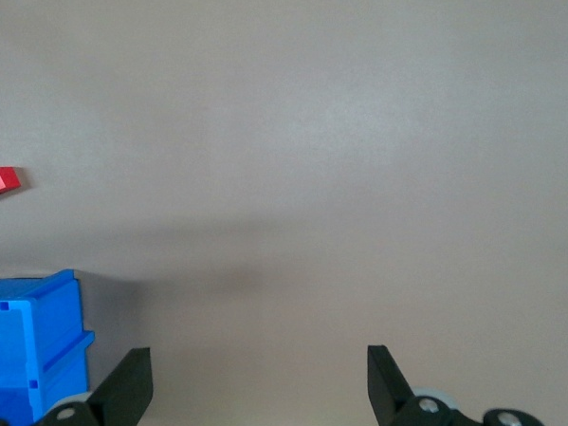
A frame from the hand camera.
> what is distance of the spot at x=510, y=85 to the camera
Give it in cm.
58.3
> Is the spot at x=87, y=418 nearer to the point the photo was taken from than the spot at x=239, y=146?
Yep
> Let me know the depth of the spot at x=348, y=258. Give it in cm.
62.6
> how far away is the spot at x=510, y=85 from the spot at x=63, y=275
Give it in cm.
79.7
